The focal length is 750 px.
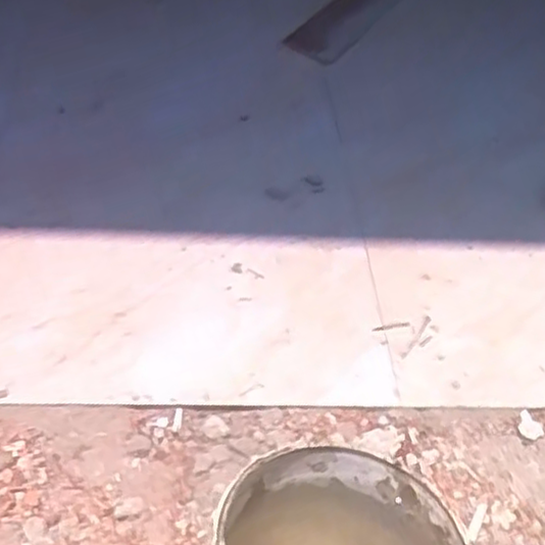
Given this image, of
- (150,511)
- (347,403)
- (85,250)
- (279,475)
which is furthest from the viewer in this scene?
(85,250)

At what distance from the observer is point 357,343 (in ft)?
2.80

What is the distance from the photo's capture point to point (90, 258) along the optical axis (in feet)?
2.91

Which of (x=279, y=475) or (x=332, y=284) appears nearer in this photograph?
(x=279, y=475)

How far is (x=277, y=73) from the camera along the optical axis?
135.4cm

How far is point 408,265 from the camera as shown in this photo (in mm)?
951

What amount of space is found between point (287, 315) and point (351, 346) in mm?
87

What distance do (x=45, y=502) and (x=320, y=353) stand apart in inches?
13.30

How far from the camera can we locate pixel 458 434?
797 mm

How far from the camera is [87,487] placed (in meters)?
0.71

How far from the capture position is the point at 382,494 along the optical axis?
1.874ft

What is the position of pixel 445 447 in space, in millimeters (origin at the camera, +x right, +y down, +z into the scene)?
(184, 186, 781)

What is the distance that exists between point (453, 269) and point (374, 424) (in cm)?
26.3

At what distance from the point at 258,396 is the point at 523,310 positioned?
363 millimetres

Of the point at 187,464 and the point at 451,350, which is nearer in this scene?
the point at 187,464

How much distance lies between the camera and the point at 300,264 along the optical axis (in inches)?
37.35

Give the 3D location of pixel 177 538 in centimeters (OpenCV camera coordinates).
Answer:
(-9.0, 25.2, 68.1)

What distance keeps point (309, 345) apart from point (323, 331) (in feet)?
0.09

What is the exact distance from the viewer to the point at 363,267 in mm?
944

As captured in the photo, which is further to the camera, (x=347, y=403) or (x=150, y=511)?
(x=347, y=403)

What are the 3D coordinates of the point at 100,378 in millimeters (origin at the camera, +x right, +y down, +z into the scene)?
(-186, 114, 794)

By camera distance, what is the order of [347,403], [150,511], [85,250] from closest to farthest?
[150,511] < [347,403] < [85,250]

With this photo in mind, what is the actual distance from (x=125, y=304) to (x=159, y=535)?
0.28m
